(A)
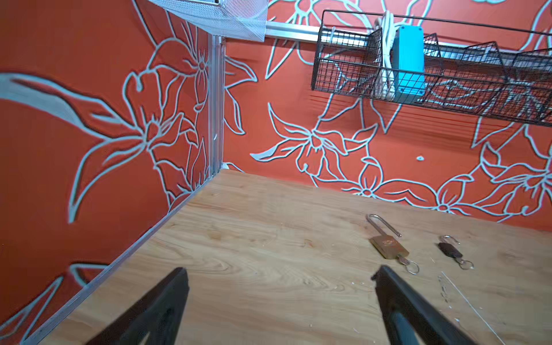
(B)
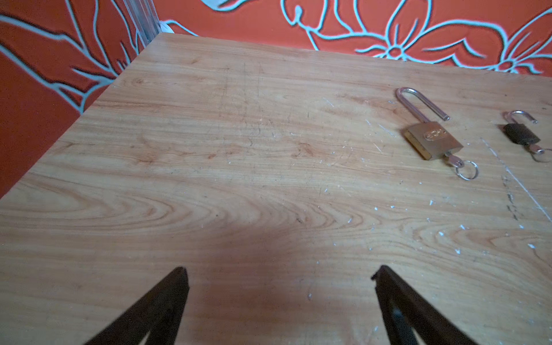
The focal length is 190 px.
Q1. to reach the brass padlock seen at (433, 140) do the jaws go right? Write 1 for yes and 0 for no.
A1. 1

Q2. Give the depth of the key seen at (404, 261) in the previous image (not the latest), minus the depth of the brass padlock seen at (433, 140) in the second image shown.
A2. 5.2 in.

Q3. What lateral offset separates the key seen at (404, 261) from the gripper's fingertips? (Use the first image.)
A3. 9.6 in right.

